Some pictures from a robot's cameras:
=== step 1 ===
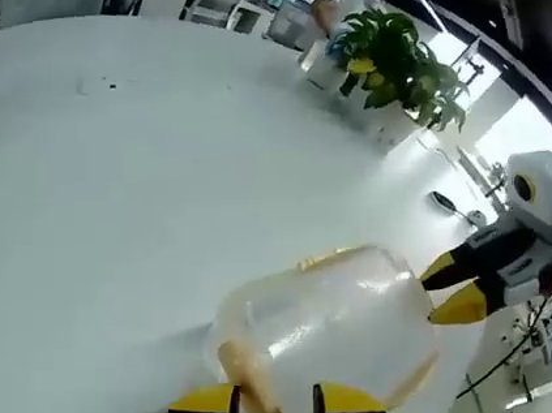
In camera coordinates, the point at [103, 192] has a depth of 22.0cm.
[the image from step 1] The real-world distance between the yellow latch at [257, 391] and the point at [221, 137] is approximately 31.6cm.
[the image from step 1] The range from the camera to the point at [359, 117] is 67.3cm.
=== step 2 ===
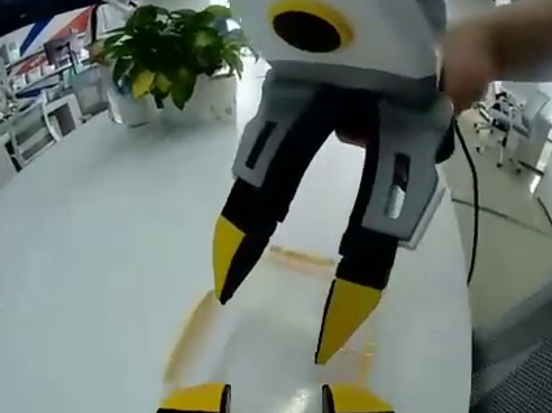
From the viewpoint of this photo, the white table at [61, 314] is 23.8cm away.
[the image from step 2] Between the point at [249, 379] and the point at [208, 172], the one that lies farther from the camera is the point at [208, 172].
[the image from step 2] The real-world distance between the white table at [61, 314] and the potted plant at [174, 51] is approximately 51.1cm.
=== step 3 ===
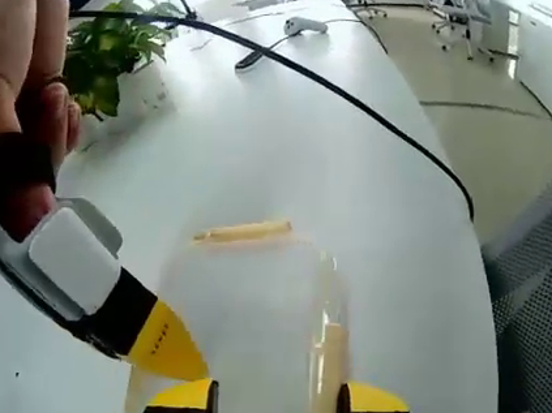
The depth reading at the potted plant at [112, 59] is 42.4cm.
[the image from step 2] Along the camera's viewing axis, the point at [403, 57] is 7.4cm out.
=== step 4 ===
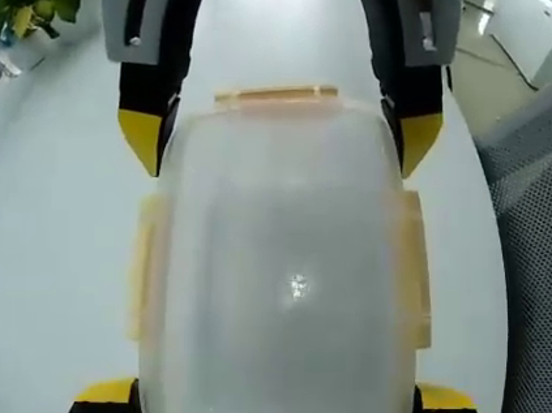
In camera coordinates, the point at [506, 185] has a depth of 18.3cm.
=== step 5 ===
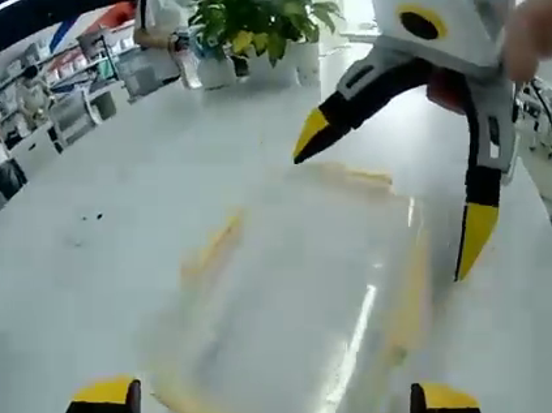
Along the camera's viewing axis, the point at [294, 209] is 28.9cm out.
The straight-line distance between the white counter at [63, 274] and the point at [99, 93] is 323.9cm.
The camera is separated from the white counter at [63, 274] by 26.3cm.
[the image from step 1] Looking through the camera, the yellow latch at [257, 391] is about 10.0cm away.
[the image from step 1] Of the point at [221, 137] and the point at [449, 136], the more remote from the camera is the point at [449, 136].
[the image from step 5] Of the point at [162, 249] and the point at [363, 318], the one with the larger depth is the point at [162, 249].
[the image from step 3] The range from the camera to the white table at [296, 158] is 31.5cm.
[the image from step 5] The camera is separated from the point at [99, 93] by 255.3cm.
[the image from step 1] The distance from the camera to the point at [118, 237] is 19.9cm.
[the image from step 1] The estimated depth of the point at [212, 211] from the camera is 26.3cm.
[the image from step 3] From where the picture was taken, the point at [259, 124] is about 38.8cm away.
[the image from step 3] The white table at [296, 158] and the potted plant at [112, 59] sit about 43.9cm from each other.
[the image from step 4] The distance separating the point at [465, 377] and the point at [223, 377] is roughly 15.9cm.
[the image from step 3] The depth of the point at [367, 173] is 27.3cm.
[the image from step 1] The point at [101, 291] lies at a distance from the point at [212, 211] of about 12.9cm.
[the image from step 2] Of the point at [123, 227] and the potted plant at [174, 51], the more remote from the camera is the potted plant at [174, 51].
